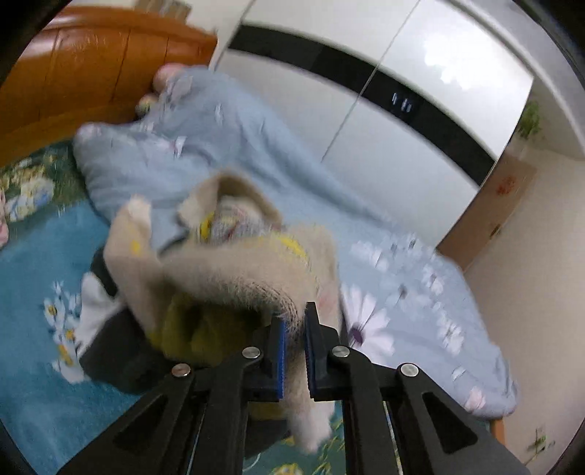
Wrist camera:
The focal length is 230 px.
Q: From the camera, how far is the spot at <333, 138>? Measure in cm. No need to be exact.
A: 128 centimetres
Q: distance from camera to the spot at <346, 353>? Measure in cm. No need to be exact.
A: 7 centimetres
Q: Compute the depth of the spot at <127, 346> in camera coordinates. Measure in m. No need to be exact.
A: 0.21 metres
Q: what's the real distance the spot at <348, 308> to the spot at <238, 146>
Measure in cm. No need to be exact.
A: 62 centimetres
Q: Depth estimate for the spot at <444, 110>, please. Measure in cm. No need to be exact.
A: 96 centimetres
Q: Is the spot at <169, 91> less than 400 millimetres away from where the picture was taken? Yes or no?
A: no
